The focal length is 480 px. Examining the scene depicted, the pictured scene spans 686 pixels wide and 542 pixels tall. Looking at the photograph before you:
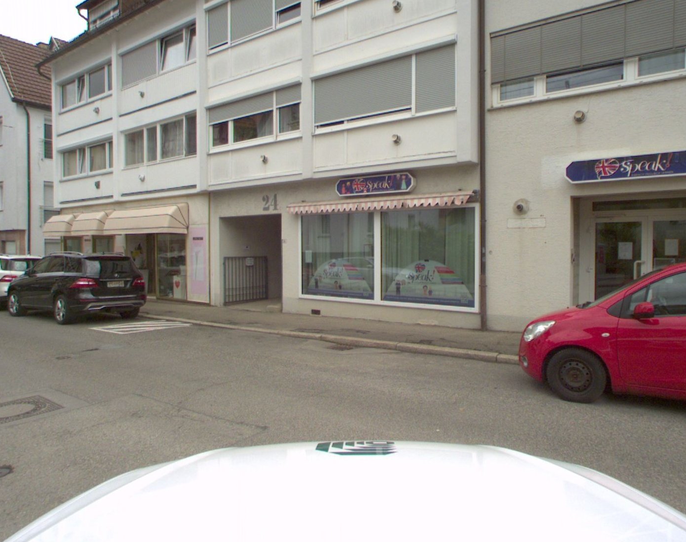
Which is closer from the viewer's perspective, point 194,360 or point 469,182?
point 194,360

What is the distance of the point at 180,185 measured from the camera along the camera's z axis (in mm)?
14889

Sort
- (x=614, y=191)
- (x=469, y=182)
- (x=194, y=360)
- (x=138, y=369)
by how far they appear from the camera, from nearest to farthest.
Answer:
(x=138, y=369), (x=194, y=360), (x=614, y=191), (x=469, y=182)

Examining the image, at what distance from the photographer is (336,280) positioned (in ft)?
38.5

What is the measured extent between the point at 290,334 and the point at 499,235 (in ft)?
15.3

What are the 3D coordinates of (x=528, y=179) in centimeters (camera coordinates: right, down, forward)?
(346, -170, 887)

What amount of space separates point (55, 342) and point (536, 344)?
8756 millimetres

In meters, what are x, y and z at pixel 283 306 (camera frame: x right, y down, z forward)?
(-1.58, 0.92, 12.77)

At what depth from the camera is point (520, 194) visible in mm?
8999

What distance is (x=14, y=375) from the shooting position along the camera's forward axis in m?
6.91

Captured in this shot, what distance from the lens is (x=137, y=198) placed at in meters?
16.3

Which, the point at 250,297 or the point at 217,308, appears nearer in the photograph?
the point at 217,308

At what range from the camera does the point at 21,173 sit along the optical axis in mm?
23189

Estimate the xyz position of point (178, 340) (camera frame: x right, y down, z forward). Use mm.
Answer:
(-3217, 1337, 9463)

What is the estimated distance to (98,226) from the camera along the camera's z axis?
56.3ft

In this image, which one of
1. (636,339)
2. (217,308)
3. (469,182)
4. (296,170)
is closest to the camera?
(636,339)

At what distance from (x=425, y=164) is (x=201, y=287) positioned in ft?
27.0

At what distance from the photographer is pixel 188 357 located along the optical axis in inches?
309

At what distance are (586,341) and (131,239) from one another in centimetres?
1605

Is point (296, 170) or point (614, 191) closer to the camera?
point (614, 191)

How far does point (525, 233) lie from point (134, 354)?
285 inches

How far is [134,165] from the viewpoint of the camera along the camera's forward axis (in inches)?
682

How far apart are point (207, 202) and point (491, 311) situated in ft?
29.4
